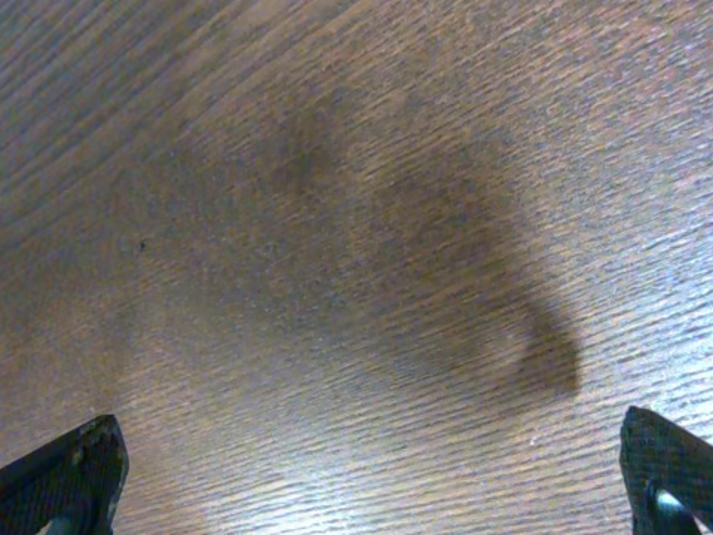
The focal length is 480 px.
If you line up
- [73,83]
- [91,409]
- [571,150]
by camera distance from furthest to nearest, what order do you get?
[91,409]
[73,83]
[571,150]

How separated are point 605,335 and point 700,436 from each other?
1.23 inches

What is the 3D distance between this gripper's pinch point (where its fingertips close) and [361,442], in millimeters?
39

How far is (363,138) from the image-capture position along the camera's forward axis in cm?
11.2

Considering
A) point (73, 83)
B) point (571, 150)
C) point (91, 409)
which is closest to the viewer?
point (571, 150)

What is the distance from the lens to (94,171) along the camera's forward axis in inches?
5.28

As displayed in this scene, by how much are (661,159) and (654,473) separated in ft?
0.197

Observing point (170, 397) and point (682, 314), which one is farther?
point (170, 397)

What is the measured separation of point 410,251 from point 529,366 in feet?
0.129

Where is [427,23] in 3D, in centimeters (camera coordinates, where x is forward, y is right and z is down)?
(10.3, 1.5, -5.2)

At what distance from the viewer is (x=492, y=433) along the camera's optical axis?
0.397ft

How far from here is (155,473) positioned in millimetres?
156

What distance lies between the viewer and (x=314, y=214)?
120 millimetres

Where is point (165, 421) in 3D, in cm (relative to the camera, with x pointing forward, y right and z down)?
(14.9, -5.9, 4.8)

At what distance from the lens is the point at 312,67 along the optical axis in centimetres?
11.1

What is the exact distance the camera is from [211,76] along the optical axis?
118 millimetres

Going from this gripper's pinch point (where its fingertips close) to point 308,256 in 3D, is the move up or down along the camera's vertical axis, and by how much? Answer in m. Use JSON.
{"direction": "up", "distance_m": 0.037}

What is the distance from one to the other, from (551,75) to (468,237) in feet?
0.124

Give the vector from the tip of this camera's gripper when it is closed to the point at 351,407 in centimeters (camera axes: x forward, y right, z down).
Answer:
(3.5, -0.1, 0.3)

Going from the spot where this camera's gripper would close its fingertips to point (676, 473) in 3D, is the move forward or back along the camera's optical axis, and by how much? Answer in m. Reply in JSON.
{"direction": "back", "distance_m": 0.022}

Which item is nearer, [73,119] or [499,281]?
[499,281]

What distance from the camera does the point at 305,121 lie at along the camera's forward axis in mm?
115

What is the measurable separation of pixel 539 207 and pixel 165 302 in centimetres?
10.3

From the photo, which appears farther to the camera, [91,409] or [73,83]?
[91,409]

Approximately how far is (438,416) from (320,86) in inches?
3.41

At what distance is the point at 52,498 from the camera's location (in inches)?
2.67

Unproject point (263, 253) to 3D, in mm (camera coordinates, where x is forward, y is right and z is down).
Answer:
(126, -24, -4)
